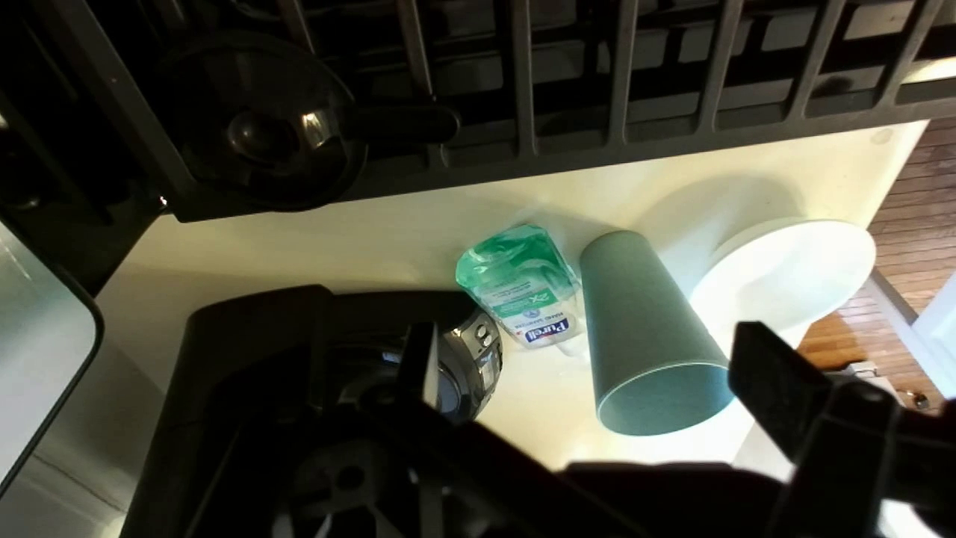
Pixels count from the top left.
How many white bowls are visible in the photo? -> One
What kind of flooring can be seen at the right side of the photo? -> The floor at the right side appears to be made of narrow wooden boards.
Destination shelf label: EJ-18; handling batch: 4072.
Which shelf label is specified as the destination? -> EJ-18
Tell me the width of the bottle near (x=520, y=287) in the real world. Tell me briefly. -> roughly 6.7 cm
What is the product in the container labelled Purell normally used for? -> It is normally used to sanitize the hands.
